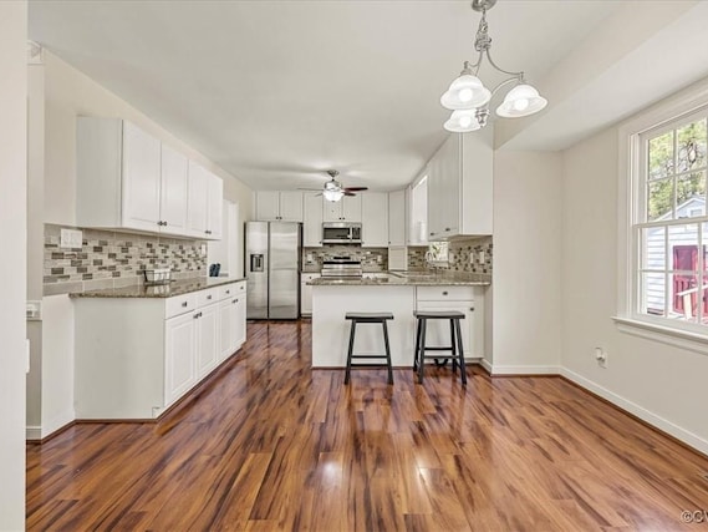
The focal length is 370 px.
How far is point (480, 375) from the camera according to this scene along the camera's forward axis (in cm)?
358

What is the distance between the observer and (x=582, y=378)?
3198 mm

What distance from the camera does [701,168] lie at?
218 cm

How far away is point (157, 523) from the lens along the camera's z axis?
1.57m

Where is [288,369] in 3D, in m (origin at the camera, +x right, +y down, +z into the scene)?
(-0.67, 1.06, 3.76)

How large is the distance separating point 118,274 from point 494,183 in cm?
349

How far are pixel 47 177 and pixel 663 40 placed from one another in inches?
139

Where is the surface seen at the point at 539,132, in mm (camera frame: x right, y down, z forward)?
(1531, -1098, 2991)

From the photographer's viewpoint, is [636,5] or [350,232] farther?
[350,232]

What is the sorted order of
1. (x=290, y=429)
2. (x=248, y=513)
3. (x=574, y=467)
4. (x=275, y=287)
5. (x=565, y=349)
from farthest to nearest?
(x=275, y=287) > (x=565, y=349) > (x=290, y=429) > (x=574, y=467) > (x=248, y=513)

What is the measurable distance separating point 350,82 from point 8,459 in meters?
2.66

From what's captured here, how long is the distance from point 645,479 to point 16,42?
308 centimetres

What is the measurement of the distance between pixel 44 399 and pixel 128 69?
2200mm

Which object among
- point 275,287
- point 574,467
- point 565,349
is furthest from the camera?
point 275,287

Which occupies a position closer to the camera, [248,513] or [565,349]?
[248,513]

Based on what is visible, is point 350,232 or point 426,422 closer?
point 426,422

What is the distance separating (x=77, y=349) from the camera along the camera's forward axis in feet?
8.30

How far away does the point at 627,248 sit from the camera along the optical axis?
273 centimetres

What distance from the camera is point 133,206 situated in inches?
107

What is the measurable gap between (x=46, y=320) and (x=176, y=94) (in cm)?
186

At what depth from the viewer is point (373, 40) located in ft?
7.10

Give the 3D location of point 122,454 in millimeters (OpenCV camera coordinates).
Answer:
(-1337, 1086, 2141)

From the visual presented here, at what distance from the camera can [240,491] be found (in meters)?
1.78
